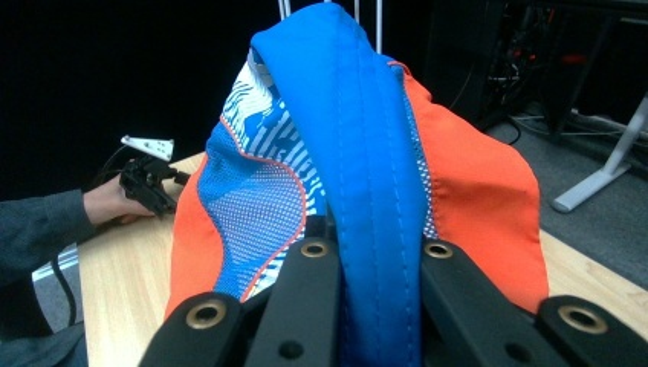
Camera-to-point (103, 83) range?
(A) 104.1 centimeters (B) 53.4 centimeters
(A) 104.1 centimeters
How much farther into the scene does point (540, 77) lie than point (126, 315)?
(A) 270.4 centimeters (B) 140.4 centimeters
(B) 140.4 centimeters
What depth does the camera see point (126, 279) at?
(A) 30.1 centimeters (B) 48.4 centimeters (C) 18.7 centimeters (D) 11.7 centimeters
(B) 48.4 centimeters
